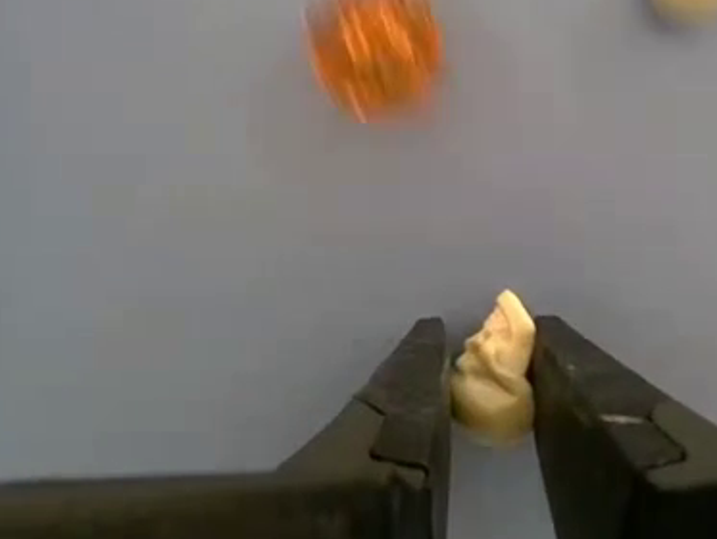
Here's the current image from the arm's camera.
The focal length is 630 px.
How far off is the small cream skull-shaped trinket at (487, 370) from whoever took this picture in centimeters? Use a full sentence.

Seen from the camera, the small cream skull-shaped trinket at (487, 370) lies at a depth of 9.8 centimetres.

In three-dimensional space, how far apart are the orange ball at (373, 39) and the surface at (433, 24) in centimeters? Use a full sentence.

The Euclidean distance from the orange ball at (373, 39) to the surface at (433, 24) measures 1.2 centimetres.

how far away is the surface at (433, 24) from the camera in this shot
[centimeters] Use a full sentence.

The distance from the camera to the surface at (433, 24) comes out to 11.2 centimetres.

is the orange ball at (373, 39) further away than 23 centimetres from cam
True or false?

false

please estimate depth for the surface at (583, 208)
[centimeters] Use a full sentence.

The surface at (583, 208) is at a depth of 11.4 centimetres.

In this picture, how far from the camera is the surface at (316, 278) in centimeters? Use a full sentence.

The depth of the surface at (316, 278) is 11.6 centimetres.

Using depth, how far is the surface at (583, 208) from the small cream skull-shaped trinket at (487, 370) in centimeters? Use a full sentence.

The 3D distance between the surface at (583, 208) and the small cream skull-shaped trinket at (487, 370) comes to 3.9 centimetres.

